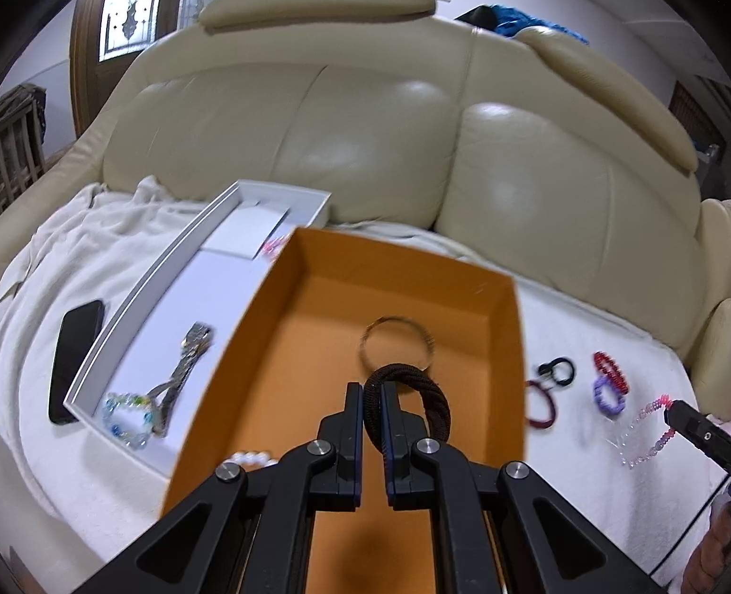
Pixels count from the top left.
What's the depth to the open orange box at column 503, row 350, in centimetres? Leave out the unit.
21.8

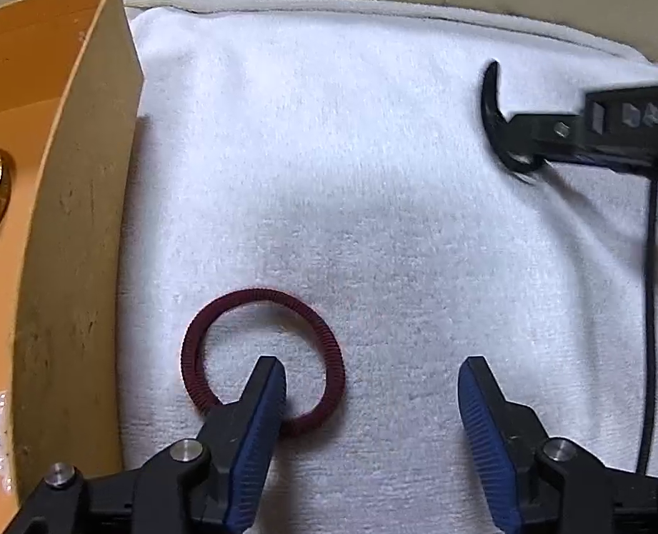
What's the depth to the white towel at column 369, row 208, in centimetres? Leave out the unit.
16.8

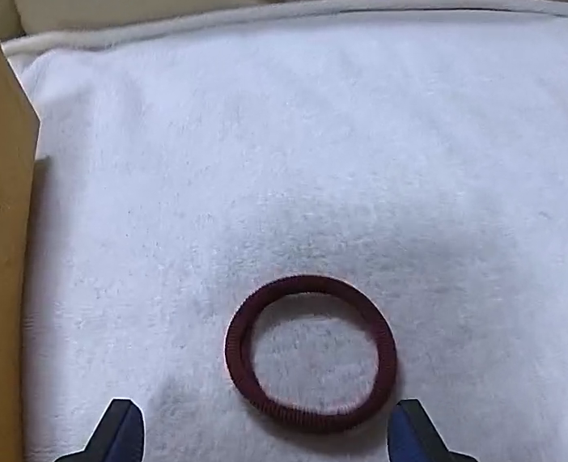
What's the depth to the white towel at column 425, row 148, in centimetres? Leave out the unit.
20.2

